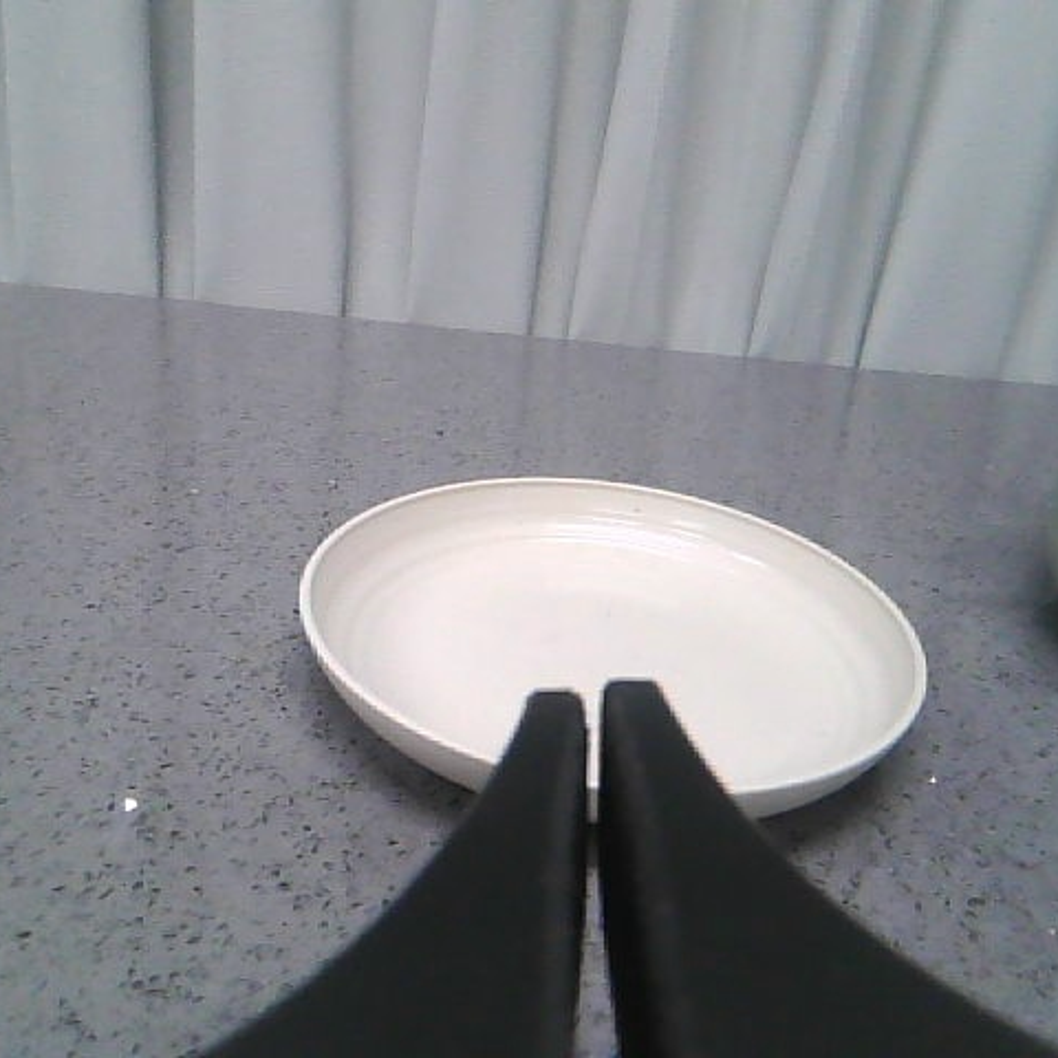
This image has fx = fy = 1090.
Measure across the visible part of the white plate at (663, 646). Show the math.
Physical size ≈ 18.9 cm
Edge pixels: (300, 612), (923, 671)
Size in pixels = √((923 − 300)² + (671 − 612)²) = 626 px
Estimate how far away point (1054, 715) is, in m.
0.377
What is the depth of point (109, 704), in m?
0.319
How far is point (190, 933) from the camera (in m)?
0.246
